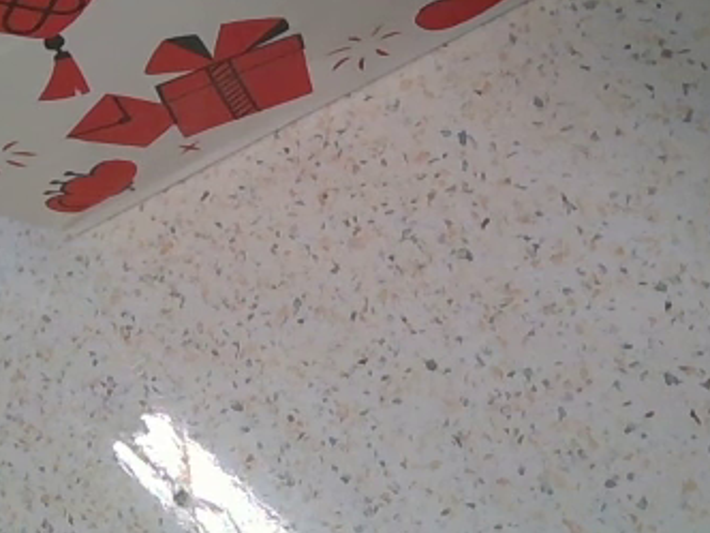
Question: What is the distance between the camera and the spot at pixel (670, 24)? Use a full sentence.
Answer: The distance between the lens and the spot at pixel (670, 24) is 0.257 m.

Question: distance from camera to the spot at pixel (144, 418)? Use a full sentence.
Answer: From the viewpoint of this photo, the spot at pixel (144, 418) is 0.304 m away.

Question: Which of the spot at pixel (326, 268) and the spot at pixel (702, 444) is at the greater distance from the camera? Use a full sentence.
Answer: Of the spot at pixel (326, 268) and the spot at pixel (702, 444), the one sitting further away is the spot at pixel (326, 268).

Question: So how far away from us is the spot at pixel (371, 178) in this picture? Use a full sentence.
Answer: The distance between the camera and the spot at pixel (371, 178) comes out to 0.284 m.

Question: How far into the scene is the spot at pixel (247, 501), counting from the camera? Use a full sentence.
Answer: From the viewpoint of this photo, the spot at pixel (247, 501) is 0.286 m away.

